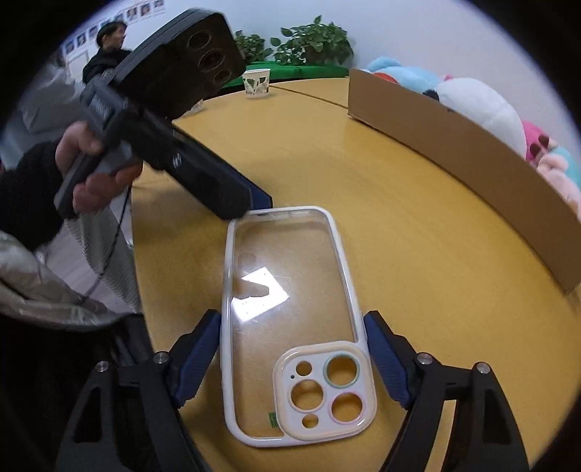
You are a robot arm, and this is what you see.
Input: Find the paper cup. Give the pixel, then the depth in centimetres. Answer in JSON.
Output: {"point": [257, 82], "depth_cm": 40.3}
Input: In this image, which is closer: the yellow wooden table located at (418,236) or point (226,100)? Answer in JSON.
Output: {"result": "yellow wooden table located at (418,236)"}
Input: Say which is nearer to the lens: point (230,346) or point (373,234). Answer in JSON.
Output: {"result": "point (230,346)"}
